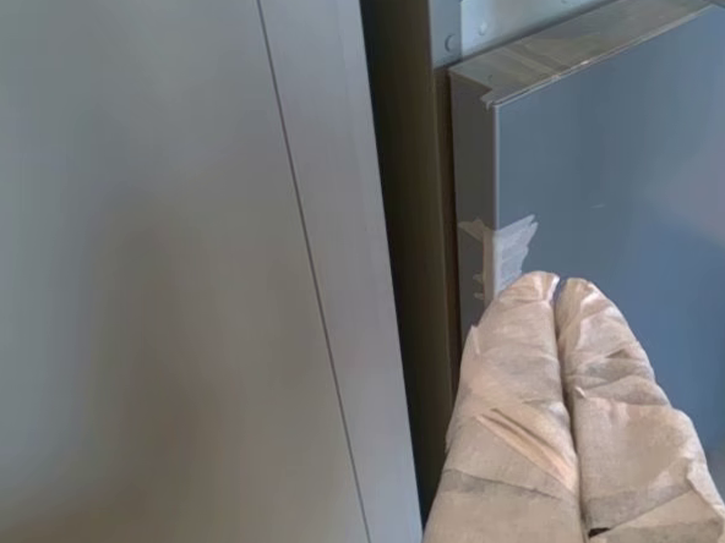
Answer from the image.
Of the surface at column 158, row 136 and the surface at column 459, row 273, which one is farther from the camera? The surface at column 459, row 273
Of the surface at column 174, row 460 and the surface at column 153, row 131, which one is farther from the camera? The surface at column 174, row 460
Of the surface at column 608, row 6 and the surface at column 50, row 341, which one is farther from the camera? The surface at column 608, row 6
